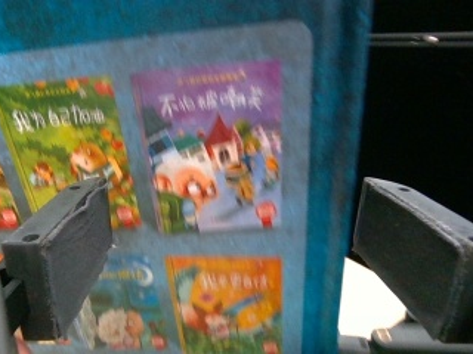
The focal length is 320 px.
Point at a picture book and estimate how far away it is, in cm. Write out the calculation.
Position in the image: (209, 106)
Edge pixels: (205, 66), (216, 231)
Span in the image = √((216 − 205)² + (231 − 66)²) = 165 px
Real span ≈ 5.0 cm
Distance from the camera = focal length × real span / span in the image = 320 × 5.0 / 165 = 9.7 cm
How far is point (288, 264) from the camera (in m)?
0.111
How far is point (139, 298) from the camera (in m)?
0.122
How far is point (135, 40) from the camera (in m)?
0.088
